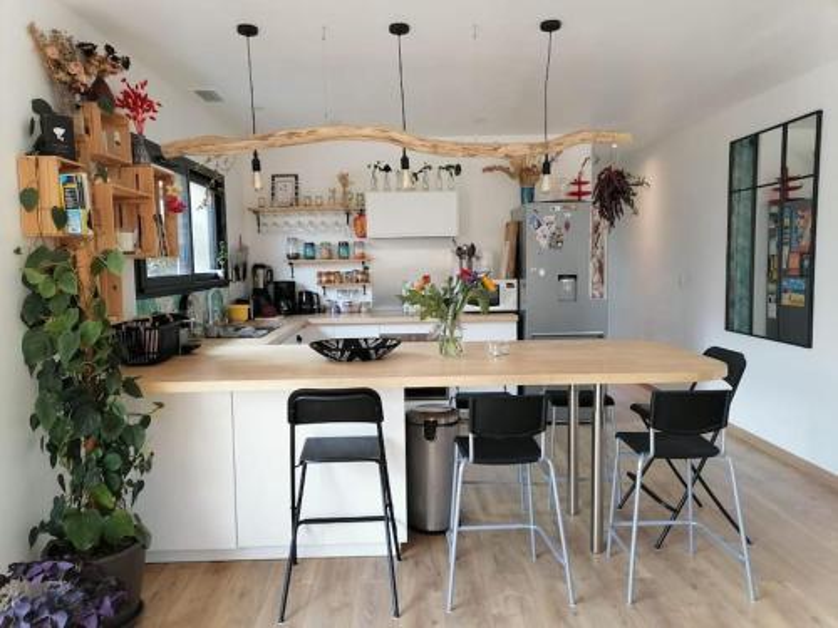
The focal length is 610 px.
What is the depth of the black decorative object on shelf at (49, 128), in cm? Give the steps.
Endpoints: (42, 98), (42, 155)
Physical size: about 22.9 cm
Apparent size = 155 - 98 = 57 px
Distance from the camera = focal length * physical size / apparent size = 610 * 22.9 / 57 = 245.1 cm
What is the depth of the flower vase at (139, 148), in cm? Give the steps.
Endpoints: (138, 133), (141, 163)
Physical size: about 15.4 cm
Apparent size = sqrt((141 - 138)^2 + (163 - 133)^2) = 30 px
Distance from the camera = focal length * physical size / apparent size = 610 * 15.4 / 30 = 313.1 cm
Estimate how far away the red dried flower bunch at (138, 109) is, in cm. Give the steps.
Endpoints: (121, 78), (152, 121)
Physical size: about 27.1 cm
Apparent size = sqrt((152 - 121)^2 + (121 - 78)^2) = 53 px
Distance from the camera = focal length * physical size / apparent size = 610 * 27.1 / 53 = 311.9 cm
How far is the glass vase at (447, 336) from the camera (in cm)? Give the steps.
Endpoints: (447, 318), (451, 357)
Physical size: about 20.0 cm
Apparent size = sqrt((451 - 447)^2 + (357 - 318)^2) = 39 px
Distance from the camera = focal length * physical size / apparent size = 610 * 20.0 / 39 = 312.8 cm
